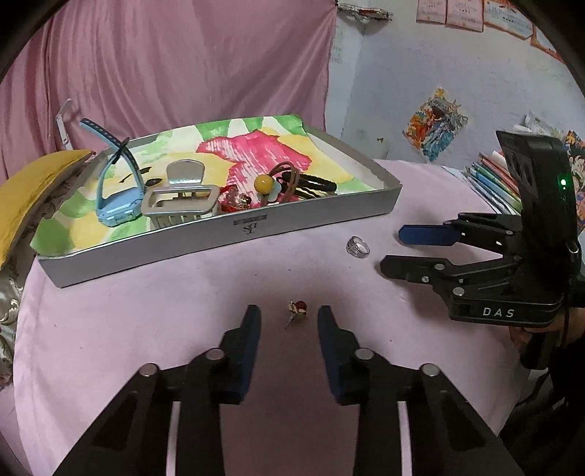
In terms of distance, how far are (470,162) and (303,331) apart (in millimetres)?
1034

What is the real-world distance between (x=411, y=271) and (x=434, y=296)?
0.164ft

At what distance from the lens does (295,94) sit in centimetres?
106.3

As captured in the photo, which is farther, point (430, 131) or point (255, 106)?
point (255, 106)

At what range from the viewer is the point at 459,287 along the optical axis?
0.331ft

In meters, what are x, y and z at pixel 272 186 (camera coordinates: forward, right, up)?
(0.198, -0.015, 0.062)

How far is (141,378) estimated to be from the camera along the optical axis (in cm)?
5.7

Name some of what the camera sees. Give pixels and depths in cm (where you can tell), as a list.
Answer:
- ring [358, 248]
- pink cloth [182, 322]: 12.1 cm
- tray [319, 212]: 17.7 cm
- hair clip [179, 201]: 14.9 cm
- small red-and-gold earring [298, 309]: 13.2 cm
- watch [117, 205]: 15.9 cm

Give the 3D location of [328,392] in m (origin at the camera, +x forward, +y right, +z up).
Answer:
(0.104, 0.022, -0.074)

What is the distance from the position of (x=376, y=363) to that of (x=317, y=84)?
145.3cm

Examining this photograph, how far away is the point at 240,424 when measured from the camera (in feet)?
0.286

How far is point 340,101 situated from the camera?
47.55 inches

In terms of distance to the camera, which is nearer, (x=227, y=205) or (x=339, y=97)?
(x=227, y=205)

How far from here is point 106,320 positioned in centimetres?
10.9

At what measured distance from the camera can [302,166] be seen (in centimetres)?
27.7

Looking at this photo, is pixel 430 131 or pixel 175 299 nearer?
pixel 175 299

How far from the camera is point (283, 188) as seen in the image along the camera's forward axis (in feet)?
0.692

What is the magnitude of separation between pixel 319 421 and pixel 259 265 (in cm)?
11.0
